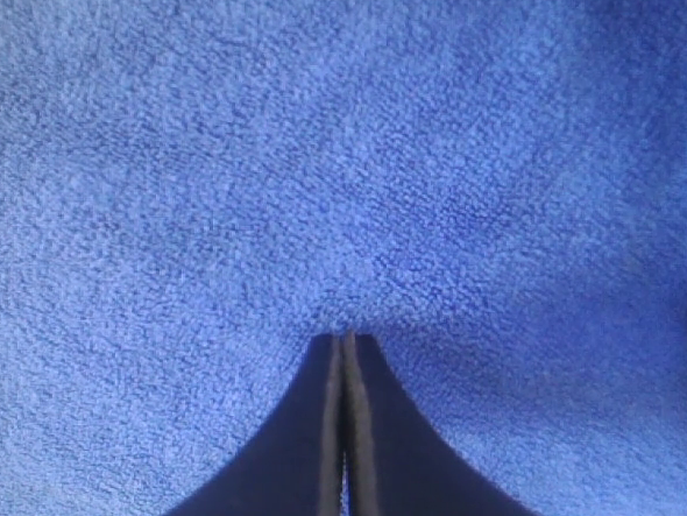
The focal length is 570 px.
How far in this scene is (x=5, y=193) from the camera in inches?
4.61

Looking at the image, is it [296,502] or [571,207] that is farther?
[571,207]

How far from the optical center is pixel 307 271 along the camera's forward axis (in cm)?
11.6

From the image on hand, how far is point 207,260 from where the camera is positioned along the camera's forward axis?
118 millimetres

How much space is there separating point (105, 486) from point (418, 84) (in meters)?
0.117

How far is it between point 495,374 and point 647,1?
0.074m

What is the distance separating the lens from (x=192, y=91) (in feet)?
0.348

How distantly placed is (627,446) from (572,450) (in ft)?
0.036

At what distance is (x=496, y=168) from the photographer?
106 millimetres

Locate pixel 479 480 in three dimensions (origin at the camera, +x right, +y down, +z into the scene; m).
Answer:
(0.016, 0.026, 0.071)

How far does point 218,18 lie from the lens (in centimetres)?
10.1

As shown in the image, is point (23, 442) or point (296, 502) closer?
point (296, 502)

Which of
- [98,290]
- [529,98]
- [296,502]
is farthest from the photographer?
[98,290]

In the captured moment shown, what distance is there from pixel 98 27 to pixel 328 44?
43 millimetres

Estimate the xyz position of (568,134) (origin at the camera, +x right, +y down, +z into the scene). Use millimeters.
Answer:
(40, -22, 103)

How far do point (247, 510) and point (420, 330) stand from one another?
0.062 m

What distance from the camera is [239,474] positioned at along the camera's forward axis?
2.80 inches

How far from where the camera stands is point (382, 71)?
0.102 metres

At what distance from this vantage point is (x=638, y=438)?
0.123 m

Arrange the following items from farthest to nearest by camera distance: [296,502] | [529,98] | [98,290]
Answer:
[98,290]
[529,98]
[296,502]

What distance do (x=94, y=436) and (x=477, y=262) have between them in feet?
0.314

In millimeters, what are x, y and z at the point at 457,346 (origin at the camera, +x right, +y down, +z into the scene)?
(23, 18, 119)

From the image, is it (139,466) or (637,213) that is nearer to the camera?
(637,213)
